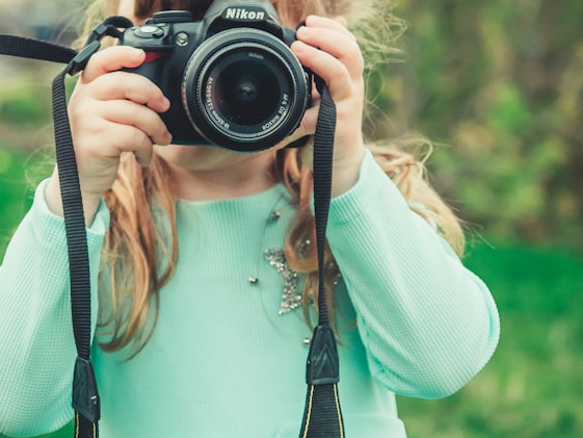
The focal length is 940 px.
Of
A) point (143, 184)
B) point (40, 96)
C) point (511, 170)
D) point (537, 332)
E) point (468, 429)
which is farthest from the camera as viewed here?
point (40, 96)

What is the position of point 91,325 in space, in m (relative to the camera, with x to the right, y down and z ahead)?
(-0.26, 0.14, 1.20)

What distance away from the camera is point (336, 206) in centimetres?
124

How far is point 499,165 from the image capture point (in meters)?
3.94

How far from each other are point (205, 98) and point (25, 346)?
387 mm

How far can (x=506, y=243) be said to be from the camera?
4093 millimetres

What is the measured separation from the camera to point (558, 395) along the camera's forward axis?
9.30ft

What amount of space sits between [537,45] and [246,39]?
3.24 m

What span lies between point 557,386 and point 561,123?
151 centimetres

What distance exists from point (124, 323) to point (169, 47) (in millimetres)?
383

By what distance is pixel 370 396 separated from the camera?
4.47ft

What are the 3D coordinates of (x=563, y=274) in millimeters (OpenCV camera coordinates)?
(1067, 215, 3740)

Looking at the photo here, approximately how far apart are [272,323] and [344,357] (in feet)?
0.38

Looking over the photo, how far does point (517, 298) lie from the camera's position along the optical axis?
3.47m

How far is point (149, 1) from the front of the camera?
4.34 ft

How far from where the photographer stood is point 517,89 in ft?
13.3

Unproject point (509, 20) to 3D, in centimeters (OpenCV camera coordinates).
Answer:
(93, -85, 404)

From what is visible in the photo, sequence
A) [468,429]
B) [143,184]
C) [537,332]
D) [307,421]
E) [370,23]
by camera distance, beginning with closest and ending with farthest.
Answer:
[307,421] → [143,184] → [370,23] → [468,429] → [537,332]

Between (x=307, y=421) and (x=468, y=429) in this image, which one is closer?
(x=307, y=421)

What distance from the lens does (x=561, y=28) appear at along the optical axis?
4072 millimetres

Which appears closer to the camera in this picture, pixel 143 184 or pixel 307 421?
pixel 307 421

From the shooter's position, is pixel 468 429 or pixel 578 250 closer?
pixel 468 429

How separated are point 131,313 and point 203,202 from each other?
0.20 metres
